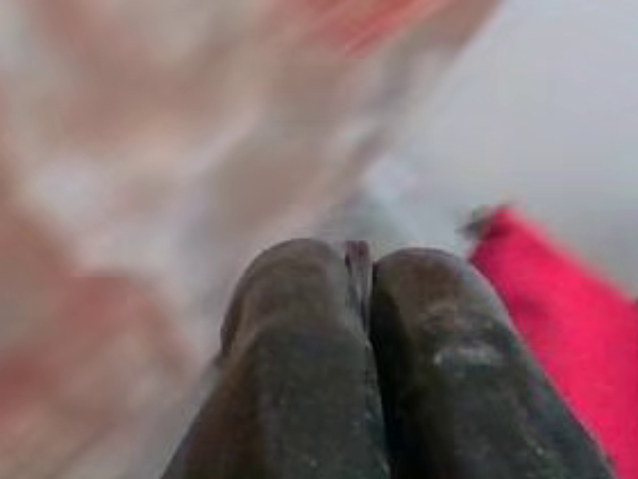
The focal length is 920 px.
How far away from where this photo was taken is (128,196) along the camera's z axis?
0.17 meters

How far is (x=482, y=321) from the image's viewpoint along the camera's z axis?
0.07m

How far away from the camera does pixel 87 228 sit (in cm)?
17.4

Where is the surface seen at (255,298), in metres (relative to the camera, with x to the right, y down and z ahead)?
(-0.006, 0.005, 0.080)

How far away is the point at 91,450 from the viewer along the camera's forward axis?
242 millimetres

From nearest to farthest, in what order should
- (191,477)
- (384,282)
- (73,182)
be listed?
1. (191,477)
2. (384,282)
3. (73,182)

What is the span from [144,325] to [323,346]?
15.1cm

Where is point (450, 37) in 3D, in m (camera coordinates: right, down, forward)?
(0.029, -0.046, 0.208)

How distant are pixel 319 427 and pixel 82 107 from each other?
10.5 cm

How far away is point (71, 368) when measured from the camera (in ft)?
0.68

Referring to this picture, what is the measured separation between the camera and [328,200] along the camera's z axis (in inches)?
8.94

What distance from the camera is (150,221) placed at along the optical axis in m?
0.19

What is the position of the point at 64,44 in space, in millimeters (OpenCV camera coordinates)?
(-40, -30, 139)

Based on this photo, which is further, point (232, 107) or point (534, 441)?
point (232, 107)

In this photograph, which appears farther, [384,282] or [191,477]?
[384,282]

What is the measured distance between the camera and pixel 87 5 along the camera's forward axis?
0.449ft

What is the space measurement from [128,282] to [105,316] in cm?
1.1

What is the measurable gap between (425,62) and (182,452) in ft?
0.52

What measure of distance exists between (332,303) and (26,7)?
0.260 feet

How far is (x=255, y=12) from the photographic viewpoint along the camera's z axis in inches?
6.38

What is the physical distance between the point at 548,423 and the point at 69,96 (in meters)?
0.11

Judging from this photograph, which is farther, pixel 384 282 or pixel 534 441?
pixel 384 282

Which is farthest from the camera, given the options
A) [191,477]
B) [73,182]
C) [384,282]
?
[73,182]
